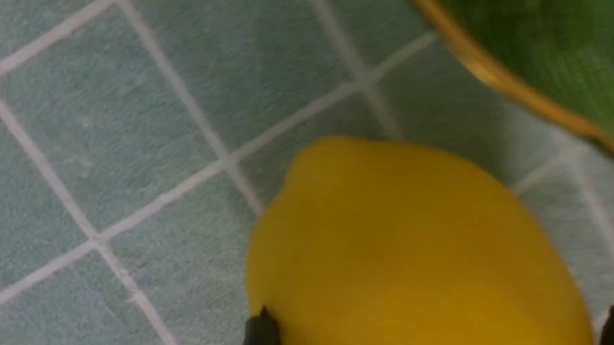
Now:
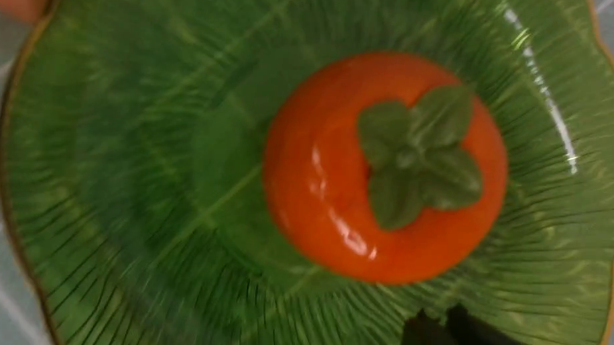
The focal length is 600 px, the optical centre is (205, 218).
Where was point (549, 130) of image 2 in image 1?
out of view
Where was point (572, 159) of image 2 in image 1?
out of view
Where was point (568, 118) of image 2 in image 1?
out of view
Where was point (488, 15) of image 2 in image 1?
out of view
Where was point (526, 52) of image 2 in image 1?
out of view
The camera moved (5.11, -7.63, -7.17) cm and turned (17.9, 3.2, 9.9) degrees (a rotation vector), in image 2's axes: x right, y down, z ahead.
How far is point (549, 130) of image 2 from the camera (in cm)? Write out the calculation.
Match in image 1: out of view, so can't triangulate
Estimated depth ≈ 26.5 cm
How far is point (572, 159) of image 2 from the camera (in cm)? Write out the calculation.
Match in image 1: out of view, so can't triangulate
Estimated depth ≈ 26.2 cm
